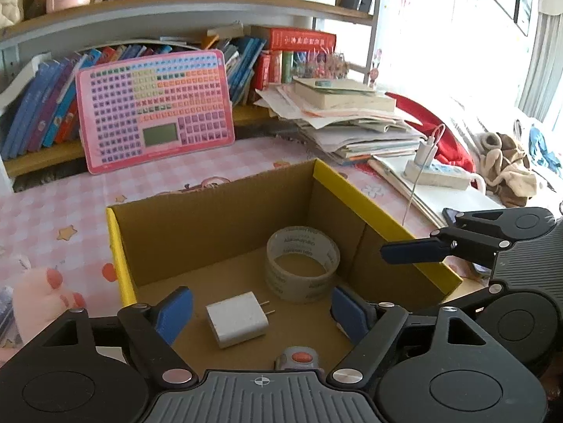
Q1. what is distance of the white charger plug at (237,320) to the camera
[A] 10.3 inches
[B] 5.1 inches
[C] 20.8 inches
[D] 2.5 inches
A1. [A] 10.3 inches

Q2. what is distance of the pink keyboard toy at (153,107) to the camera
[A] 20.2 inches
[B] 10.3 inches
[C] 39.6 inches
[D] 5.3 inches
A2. [A] 20.2 inches

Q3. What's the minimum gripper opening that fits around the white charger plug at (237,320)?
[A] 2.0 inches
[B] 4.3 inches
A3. [A] 2.0 inches

